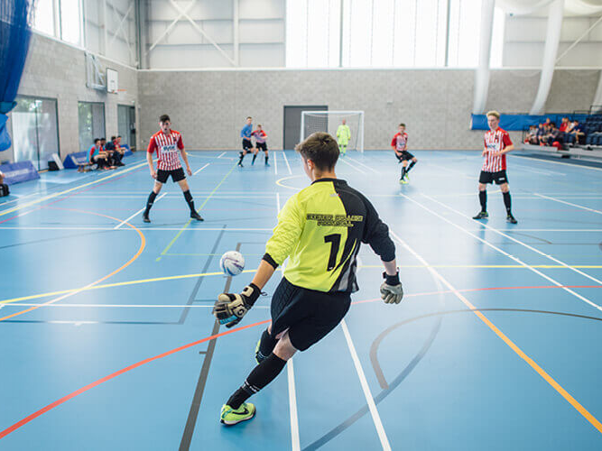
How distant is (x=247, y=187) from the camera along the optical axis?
15.5 metres

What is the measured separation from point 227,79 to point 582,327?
29.6m

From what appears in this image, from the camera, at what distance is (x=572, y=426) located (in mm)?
3612

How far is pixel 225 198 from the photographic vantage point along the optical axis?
1330 cm

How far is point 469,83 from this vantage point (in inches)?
1306

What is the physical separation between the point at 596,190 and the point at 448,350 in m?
13.3

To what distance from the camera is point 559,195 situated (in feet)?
48.5

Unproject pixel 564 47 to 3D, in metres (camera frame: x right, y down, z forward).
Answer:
(15.83, -10.80, 33.49)

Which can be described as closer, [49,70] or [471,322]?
[471,322]

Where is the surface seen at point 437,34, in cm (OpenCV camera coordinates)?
(817, -1158, 3269)

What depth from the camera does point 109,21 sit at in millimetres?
26783

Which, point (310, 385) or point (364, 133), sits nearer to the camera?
point (310, 385)

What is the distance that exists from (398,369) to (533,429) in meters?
1.06

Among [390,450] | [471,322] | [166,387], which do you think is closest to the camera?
[390,450]

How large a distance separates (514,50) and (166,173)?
1153 inches

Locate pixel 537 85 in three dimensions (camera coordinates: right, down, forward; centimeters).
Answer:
(1428, -855, 3351)

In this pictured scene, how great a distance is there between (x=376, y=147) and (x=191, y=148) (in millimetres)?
11945

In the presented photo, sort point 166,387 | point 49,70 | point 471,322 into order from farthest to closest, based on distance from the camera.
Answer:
point 49,70 → point 471,322 → point 166,387

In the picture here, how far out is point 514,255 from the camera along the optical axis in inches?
321

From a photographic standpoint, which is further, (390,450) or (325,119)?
(325,119)

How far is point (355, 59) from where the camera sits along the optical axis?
32.9m

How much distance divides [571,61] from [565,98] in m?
2.19

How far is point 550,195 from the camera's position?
1477 centimetres
